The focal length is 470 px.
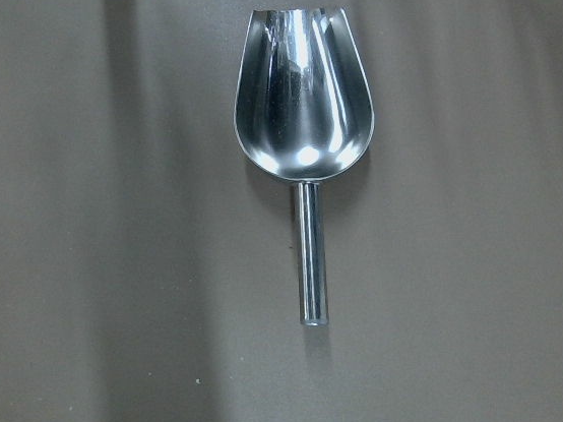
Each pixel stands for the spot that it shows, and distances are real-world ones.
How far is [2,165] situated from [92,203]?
0.255ft

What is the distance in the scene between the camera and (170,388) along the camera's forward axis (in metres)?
0.353

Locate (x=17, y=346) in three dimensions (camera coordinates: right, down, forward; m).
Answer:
(-0.199, 0.102, 0.353)

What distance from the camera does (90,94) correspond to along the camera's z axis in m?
0.363

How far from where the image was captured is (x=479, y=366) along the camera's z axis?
1.168 feet

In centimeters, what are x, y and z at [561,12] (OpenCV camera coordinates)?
(22.1, -15.7, 37.1)

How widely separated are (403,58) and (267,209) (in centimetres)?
16.0

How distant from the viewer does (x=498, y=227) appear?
14.24 inches

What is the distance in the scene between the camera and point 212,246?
35.9 centimetres

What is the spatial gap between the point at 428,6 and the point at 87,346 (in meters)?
0.372

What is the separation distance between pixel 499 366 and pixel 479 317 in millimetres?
38

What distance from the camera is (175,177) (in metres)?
0.361

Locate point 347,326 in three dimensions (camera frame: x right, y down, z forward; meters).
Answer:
(0.049, 0.087, 0.357)

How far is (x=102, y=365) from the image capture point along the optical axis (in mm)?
353

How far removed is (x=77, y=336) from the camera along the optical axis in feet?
1.160

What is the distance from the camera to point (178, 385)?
0.353 metres

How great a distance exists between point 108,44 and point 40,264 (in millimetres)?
180
